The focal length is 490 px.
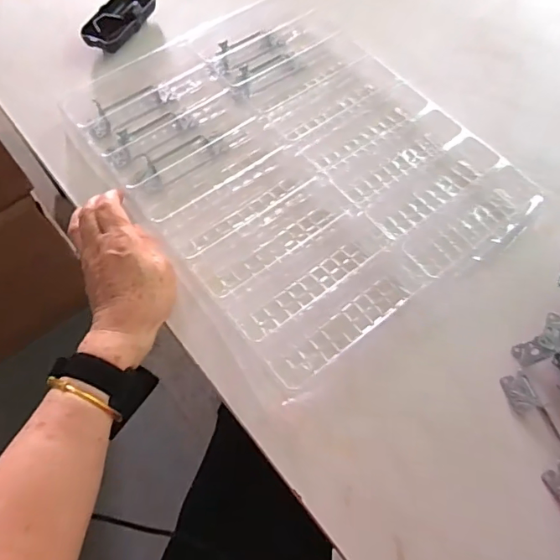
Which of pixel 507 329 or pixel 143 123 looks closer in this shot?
pixel 507 329

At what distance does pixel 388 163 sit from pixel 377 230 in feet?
0.288

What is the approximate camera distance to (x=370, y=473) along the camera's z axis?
15.91 inches

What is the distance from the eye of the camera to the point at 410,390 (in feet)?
1.429

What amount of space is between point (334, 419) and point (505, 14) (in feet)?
1.997

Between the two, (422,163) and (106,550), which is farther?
(106,550)

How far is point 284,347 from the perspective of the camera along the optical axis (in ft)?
1.468

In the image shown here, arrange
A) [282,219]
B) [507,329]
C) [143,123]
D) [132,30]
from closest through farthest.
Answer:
[507,329]
[282,219]
[143,123]
[132,30]

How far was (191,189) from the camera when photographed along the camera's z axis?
532mm

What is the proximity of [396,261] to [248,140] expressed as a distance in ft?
0.709

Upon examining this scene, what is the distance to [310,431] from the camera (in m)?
0.416

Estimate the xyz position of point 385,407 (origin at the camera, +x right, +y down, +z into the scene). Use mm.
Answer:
(92, 111, 428)

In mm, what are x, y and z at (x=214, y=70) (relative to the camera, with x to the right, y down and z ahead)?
(-80, -254, 583)

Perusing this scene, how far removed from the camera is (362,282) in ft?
1.545

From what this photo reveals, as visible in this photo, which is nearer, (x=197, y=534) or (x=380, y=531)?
(x=380, y=531)

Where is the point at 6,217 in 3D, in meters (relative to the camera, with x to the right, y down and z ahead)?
(-0.498, -0.115, 0.898)

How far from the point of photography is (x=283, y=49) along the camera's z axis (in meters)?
0.616

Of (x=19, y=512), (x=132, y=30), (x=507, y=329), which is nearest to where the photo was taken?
(x=19, y=512)

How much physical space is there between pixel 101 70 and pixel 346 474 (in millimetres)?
537

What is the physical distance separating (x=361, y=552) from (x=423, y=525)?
0.055m

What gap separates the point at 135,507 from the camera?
1088 millimetres

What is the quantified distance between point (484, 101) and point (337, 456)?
455mm

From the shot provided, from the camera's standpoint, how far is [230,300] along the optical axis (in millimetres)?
461
